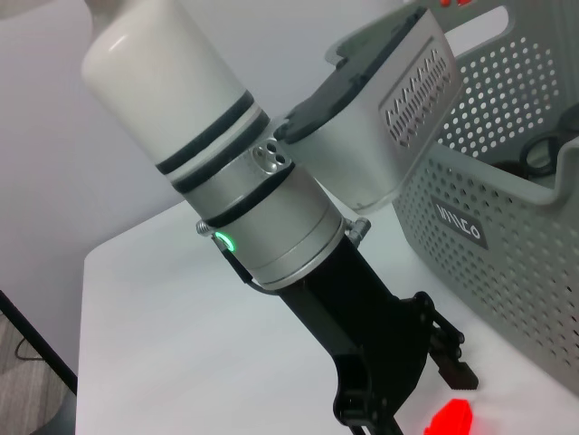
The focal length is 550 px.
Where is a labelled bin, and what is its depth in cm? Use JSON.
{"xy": [507, 181], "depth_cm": 26.2}
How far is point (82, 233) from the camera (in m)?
0.816
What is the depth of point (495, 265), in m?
0.325
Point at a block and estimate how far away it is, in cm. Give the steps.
Pixel: (450, 419)
Edges: (432, 416), (472, 416)
Span in pixels = 472 − 432 = 40 px
True span ≈ 2.5 cm
Distance = focal length × true span / span in pixels = 550 × 2.5 / 40 = 34.4 cm
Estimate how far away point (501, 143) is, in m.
0.537
